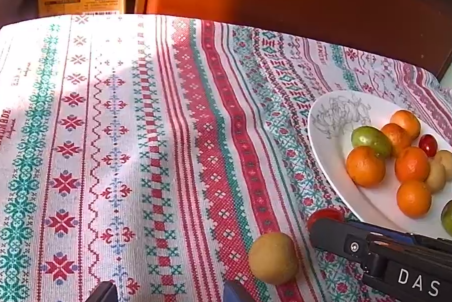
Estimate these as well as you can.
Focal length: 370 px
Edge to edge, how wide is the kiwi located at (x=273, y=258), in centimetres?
2.8 centimetres.
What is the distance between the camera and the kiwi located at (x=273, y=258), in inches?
7.5 inches.
